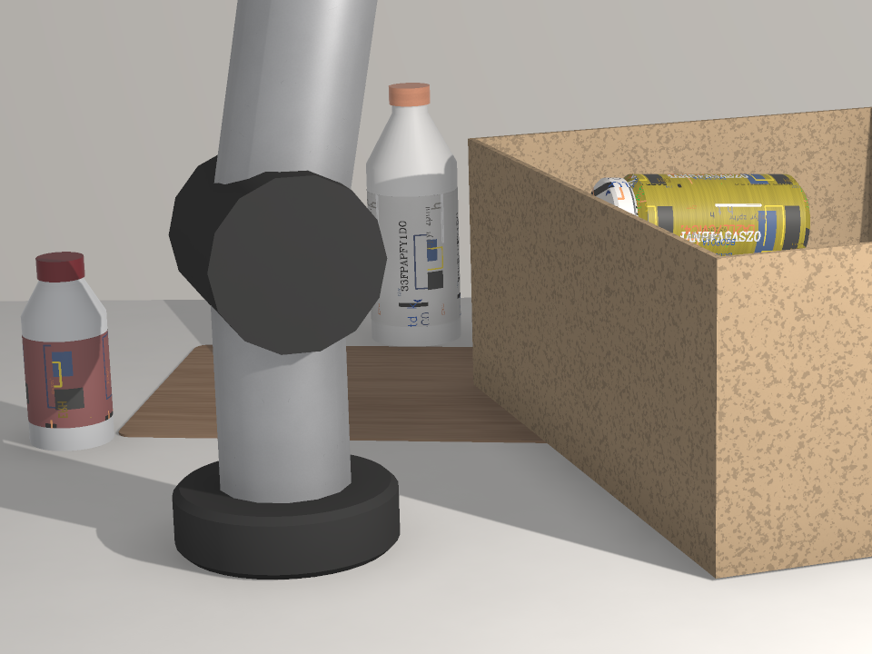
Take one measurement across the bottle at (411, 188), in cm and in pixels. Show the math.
Actual size: about 19.2 cm
Edge pixels: (409, 82), (416, 346)
Apparent size = sqrt((416 - 409)^2 + (346 - 82)^2) = 264 px
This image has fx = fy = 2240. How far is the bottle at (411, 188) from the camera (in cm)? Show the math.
Depth = focal length * actual size / apparent size = 2240 * 19.2 / 264 = 162.9 cm
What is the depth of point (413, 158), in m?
1.609
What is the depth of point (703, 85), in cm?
398.3
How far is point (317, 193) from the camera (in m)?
1.142
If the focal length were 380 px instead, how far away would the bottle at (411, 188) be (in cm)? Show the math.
Depth = focal length * actual size / apparent size = 380 * 19.2 / 264 = 27.6 cm
